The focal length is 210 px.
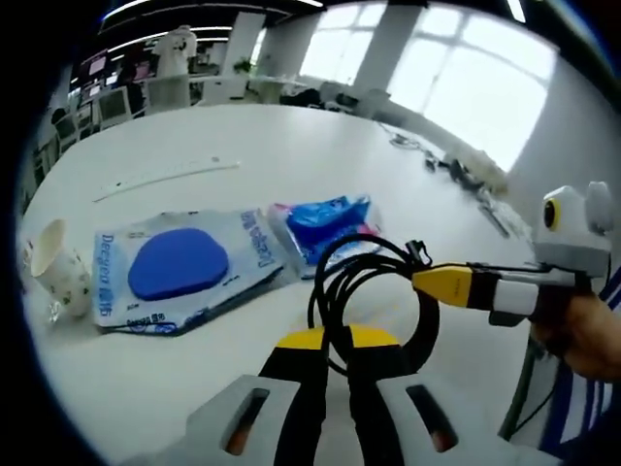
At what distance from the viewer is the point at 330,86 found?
212.7cm

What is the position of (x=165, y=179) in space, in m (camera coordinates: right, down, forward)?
(-0.272, -0.099, 0.244)

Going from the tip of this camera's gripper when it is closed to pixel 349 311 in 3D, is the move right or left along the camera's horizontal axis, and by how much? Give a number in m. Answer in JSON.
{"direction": "right", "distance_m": 0.021}

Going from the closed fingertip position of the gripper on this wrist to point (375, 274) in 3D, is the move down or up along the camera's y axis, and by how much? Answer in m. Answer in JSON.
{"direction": "up", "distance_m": 0.022}

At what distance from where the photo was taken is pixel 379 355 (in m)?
0.073

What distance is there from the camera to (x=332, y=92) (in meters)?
2.127

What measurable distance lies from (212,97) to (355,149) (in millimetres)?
2645

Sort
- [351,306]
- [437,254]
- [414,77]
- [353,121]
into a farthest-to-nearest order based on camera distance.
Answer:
1. [414,77]
2. [353,121]
3. [437,254]
4. [351,306]

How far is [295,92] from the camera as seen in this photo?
6.504 feet

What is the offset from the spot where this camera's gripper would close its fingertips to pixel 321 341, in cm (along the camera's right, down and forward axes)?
(-0.2, -0.3, -3.6)

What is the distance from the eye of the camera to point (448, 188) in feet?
1.994

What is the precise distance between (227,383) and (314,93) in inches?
100.95

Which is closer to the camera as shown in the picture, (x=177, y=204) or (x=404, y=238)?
(x=177, y=204)

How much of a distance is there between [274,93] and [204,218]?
10.388 feet

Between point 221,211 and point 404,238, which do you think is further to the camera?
point 404,238

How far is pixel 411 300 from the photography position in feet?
0.747

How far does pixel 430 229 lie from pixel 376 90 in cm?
185.8

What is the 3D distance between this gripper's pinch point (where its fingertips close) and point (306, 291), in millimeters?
76

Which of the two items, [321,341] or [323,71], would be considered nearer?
[321,341]

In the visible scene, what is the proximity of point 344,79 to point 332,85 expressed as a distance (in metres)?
0.595

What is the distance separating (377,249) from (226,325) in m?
0.203

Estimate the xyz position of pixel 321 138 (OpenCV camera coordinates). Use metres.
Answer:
(-0.029, -0.293, 0.547)

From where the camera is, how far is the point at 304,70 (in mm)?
3024

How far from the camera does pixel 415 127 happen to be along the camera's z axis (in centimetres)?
192.7

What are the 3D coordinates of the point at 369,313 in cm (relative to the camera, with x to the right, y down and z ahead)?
(3.9, 7.6, 20.0)

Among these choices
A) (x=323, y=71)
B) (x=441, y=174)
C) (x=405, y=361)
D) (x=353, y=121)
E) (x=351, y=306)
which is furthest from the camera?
(x=323, y=71)

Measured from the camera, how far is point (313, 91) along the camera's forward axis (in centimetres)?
193.2
